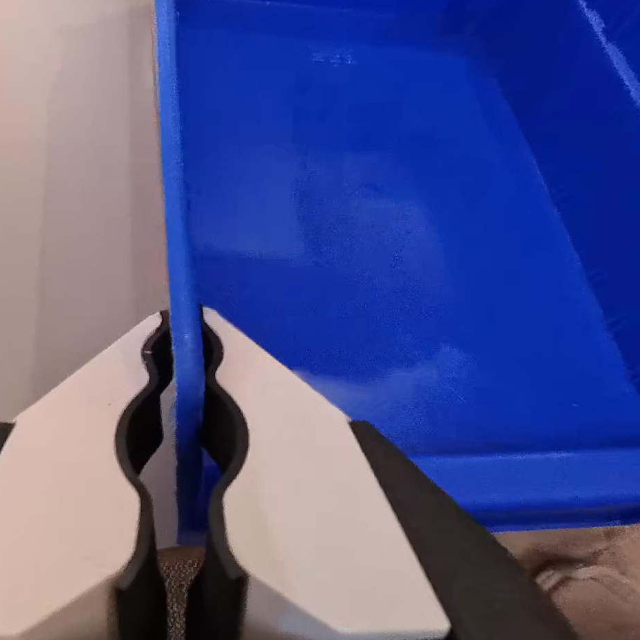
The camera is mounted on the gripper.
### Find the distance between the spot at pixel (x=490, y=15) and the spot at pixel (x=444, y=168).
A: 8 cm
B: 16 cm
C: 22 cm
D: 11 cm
D: 11 cm

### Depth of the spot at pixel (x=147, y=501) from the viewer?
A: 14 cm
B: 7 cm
B: 7 cm

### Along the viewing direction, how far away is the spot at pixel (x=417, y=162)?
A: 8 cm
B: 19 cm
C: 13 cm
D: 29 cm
D: 29 cm

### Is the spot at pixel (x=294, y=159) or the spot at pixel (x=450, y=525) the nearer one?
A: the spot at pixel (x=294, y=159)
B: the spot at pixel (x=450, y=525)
B: the spot at pixel (x=450, y=525)

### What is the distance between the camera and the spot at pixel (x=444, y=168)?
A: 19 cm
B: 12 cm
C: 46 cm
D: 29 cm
D: 29 cm

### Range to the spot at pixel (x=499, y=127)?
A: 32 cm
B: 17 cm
A: 32 cm

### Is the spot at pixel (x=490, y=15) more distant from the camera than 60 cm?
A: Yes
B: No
B: No

